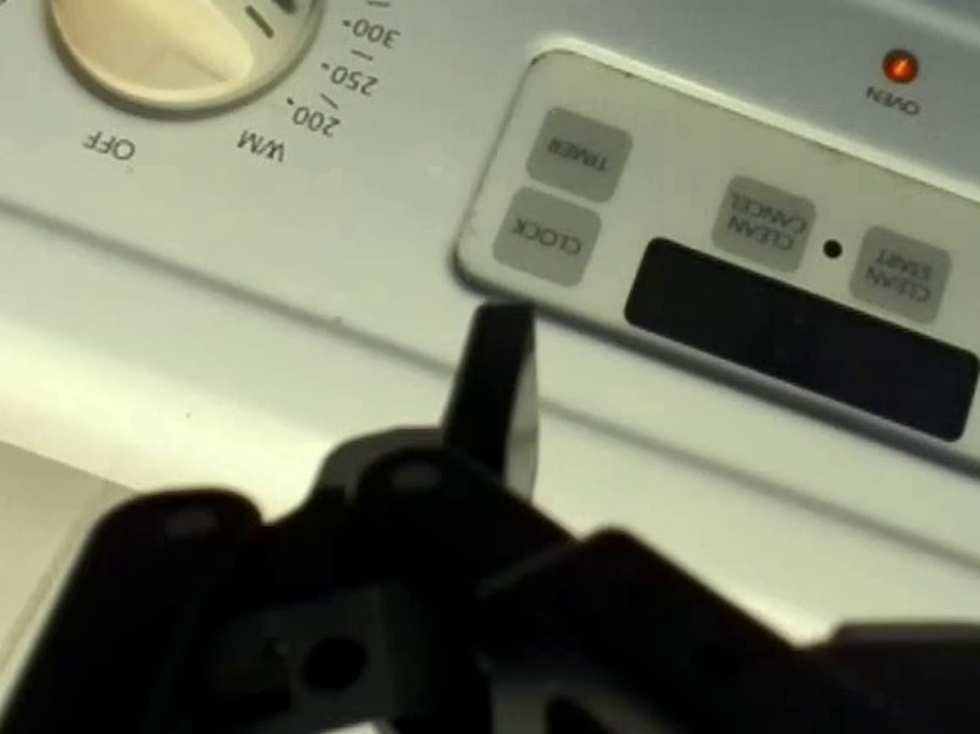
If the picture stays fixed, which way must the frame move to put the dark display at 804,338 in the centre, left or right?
right
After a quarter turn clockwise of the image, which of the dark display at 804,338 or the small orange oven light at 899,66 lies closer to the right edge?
the small orange oven light
